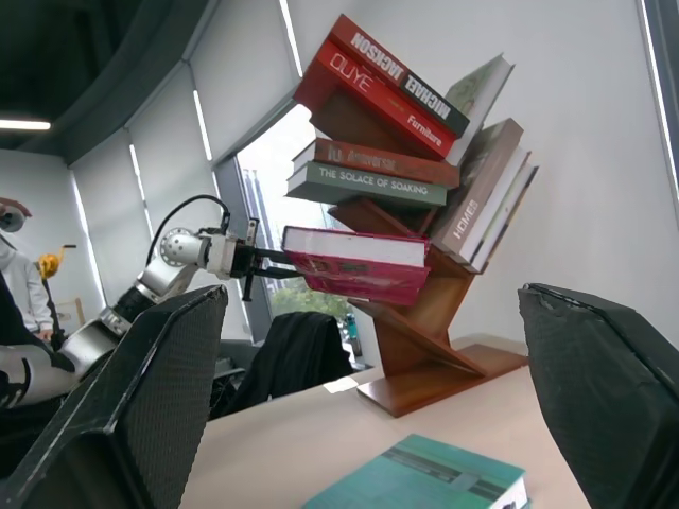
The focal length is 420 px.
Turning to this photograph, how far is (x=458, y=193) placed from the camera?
628 millimetres

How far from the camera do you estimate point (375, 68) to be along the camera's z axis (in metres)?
0.561

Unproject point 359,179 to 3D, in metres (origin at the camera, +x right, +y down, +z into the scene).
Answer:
(0.034, -0.099, 0.558)

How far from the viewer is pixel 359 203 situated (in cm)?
60.6

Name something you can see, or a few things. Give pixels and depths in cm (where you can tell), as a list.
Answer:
- pink book [355,265]: 52.8 cm
- wooden bookshelf [424,349]

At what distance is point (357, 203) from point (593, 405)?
0.547 m

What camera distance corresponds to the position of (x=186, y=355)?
0.077 m

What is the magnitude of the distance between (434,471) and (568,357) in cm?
37.8

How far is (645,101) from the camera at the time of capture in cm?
74.7

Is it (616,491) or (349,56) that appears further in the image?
(349,56)

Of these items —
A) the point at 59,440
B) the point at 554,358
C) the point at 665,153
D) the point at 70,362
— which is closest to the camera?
the point at 59,440

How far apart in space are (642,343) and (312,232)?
474mm

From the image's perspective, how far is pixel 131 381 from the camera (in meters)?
0.062

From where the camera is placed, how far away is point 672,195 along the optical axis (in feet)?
2.386

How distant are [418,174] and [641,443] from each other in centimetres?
54.1

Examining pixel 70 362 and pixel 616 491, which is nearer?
pixel 616 491

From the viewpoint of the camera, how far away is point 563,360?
81 millimetres

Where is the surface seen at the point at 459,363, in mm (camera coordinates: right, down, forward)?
(221, 192, 726)
